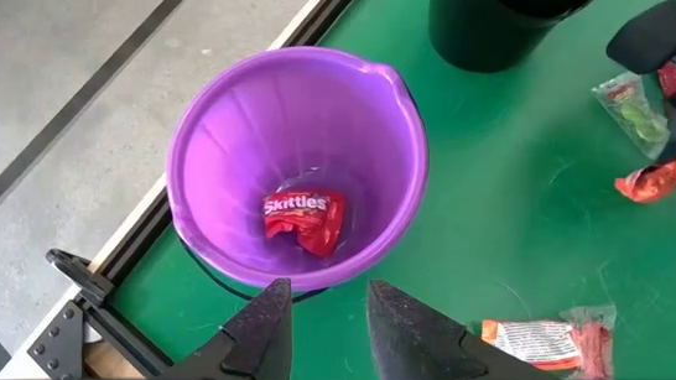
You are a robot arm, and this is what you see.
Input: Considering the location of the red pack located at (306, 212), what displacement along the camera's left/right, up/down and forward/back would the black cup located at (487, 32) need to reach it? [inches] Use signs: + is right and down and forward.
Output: -6.0, 5.9, 0.8
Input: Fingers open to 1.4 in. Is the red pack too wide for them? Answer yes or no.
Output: Yes.
